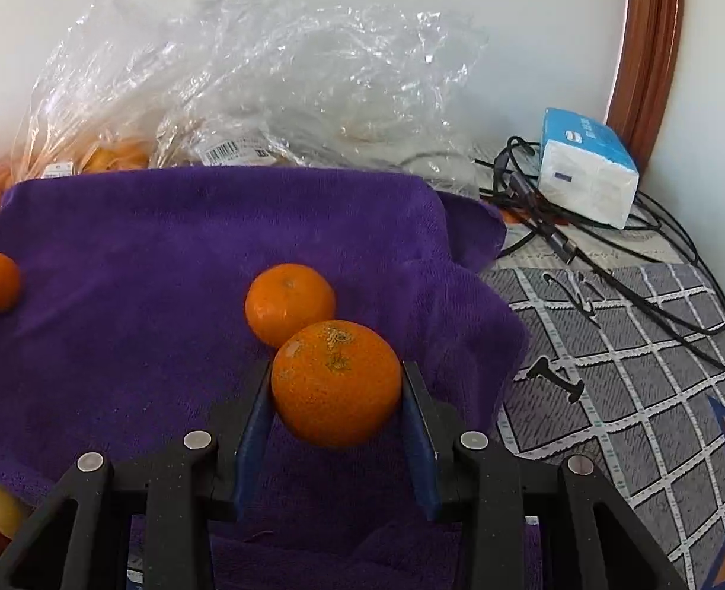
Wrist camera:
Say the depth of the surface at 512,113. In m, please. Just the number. 0.357
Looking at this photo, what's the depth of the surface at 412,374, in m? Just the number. 0.109
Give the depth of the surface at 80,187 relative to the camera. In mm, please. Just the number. 204
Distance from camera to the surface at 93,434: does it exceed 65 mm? Yes
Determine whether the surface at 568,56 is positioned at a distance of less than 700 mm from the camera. Yes
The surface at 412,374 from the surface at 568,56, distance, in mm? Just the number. 426
